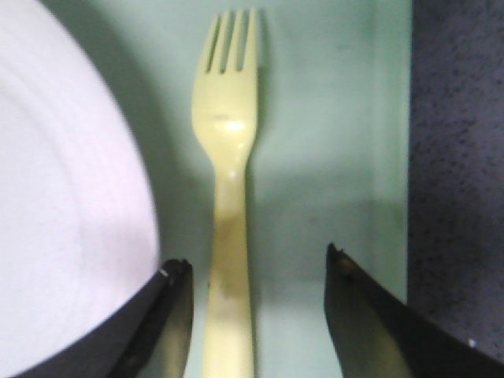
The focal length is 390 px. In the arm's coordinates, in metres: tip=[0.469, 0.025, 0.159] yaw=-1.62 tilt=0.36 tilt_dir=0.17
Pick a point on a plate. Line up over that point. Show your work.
Plate: pixel (79, 252)
Spot straight below the gripper: (266, 258)
Offset right in the image ≈ -0.076 m
Offset up in the image ≈ 0.004 m
Image right, in the arm's axes = (cos(yaw), sin(yaw)) = (cos(-1.62), sin(-1.62)) = (-0.049, -0.999)
Image up, in the arm's axes = (-sin(yaw), cos(yaw)) = (0.999, -0.049)
Move = offset right × image right + offset up × image up = -0.076 × (-0.049, -0.999) + 0.004 × (0.999, -0.049) = (0.008, 0.076) m
New position = tip + move = (0.469, 0.025) + (0.008, 0.076) = (0.477, 0.101) m
Distance to move = √(0.008² + 0.076²) = 0.076 m
Already lined up (within 0.02 m)? 0.076 ≥ 0.02, so no
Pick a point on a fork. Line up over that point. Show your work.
Fork: pixel (224, 94)
Spot straight below the gripper: (266, 258)
Offset right in the image ≈ -0.014 m
Offset up in the image ≈ 0.064 m
Image right, in the arm's axes = (cos(yaw), sin(yaw)) = (cos(-1.62), sin(-1.62)) = (-0.049, -0.999)
Image up, in the arm's axes = (-sin(yaw), cos(yaw)) = (0.999, -0.049)
Move = offset right × image right + offset up × image up = -0.014 × (-0.049, -0.999) + 0.064 × (0.999, -0.049) = (0.065, 0.011) m
New position = tip + move = (0.469, 0.025) + (0.065, 0.011) = (0.534, 0.036) m
Distance to move = √(0.065² + 0.011²) = 0.066 m
Already lined up (within 0.02 m)? 0.066 ≥ 0.02, so no
